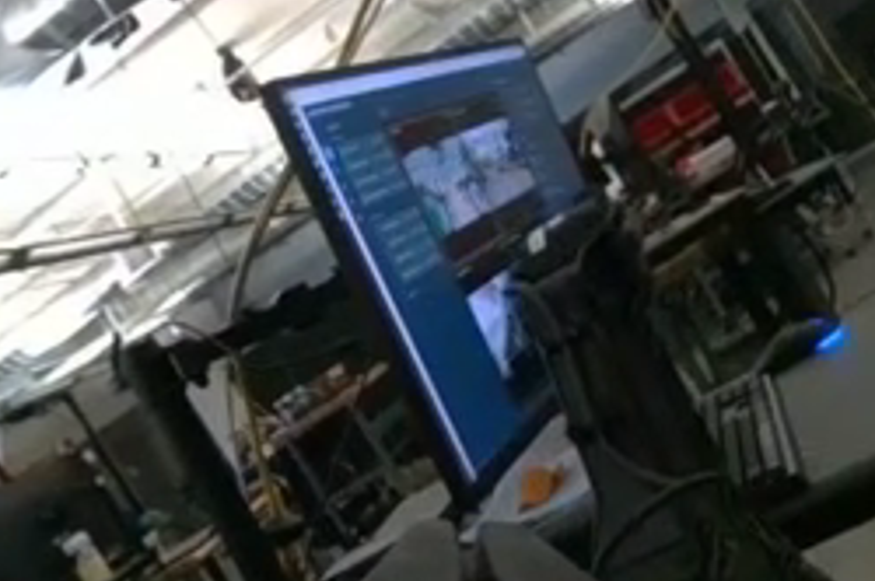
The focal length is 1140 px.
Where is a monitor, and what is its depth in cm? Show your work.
Position in the image: (435, 166)
Endpoints: (389, 65), (552, 403)
Size in the image = √((552 - 389)² + (403 - 65)²) = 375 px
Actual size ≈ 40.6 cm
Distance from the camera = focal length · actual size / size in the image = 1140 · 40.6 / 375 = 123.4 cm
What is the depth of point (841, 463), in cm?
108.4
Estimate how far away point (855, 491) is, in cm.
105.9
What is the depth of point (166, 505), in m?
5.101
